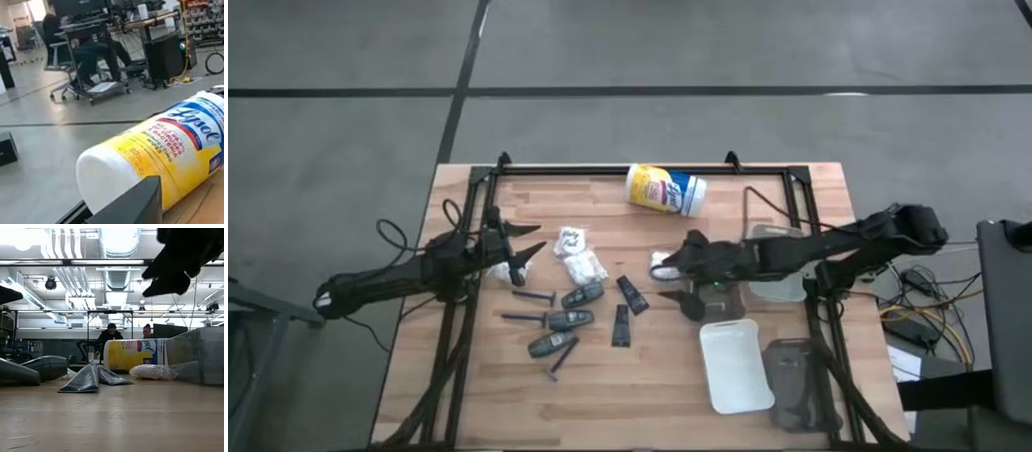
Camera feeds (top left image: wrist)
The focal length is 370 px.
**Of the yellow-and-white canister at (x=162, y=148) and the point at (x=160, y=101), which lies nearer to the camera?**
The closer one is the yellow-and-white canister at (x=162, y=148).

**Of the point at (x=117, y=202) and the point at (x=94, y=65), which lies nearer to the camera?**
The closer one is the point at (x=117, y=202).

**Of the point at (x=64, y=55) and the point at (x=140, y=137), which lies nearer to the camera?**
The closer one is the point at (x=140, y=137).

